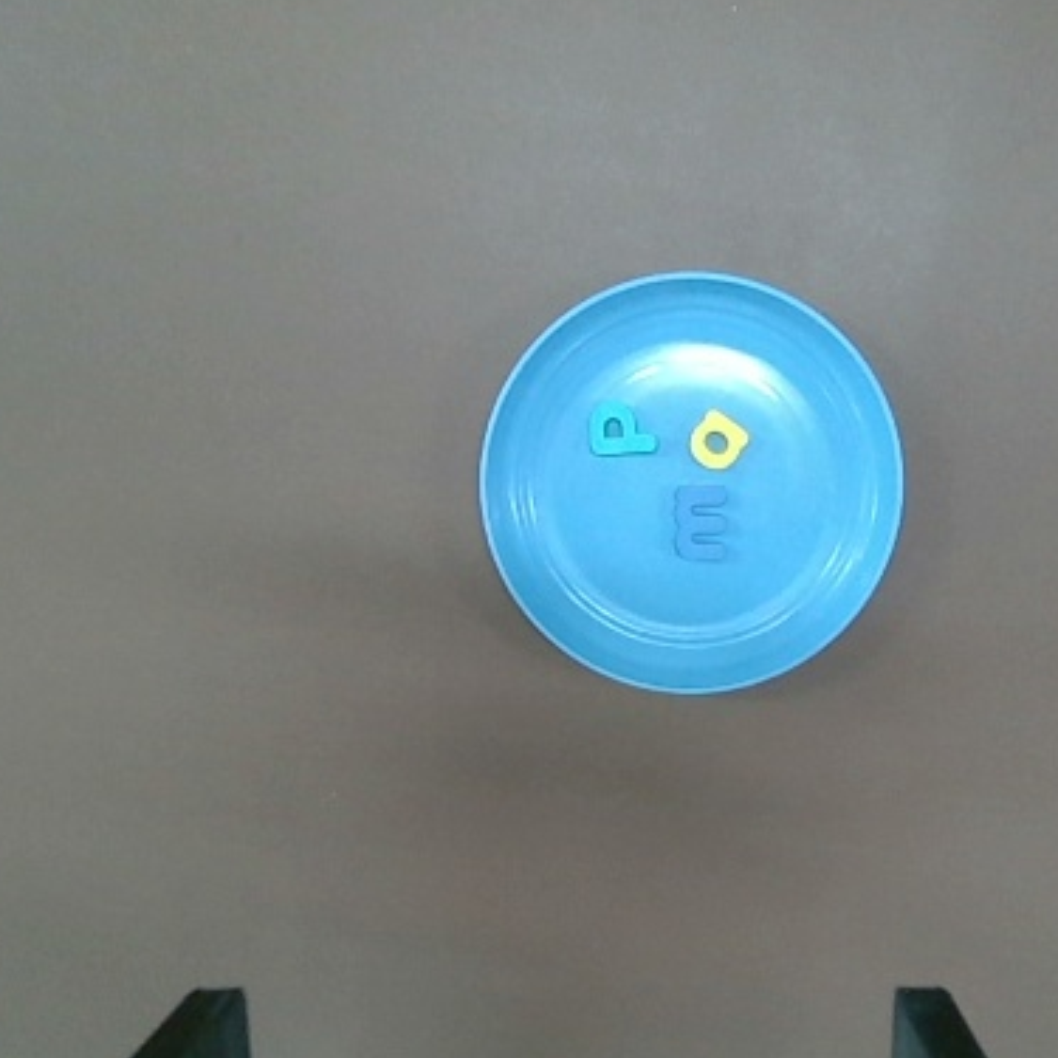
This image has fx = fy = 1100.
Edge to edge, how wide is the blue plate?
197 millimetres
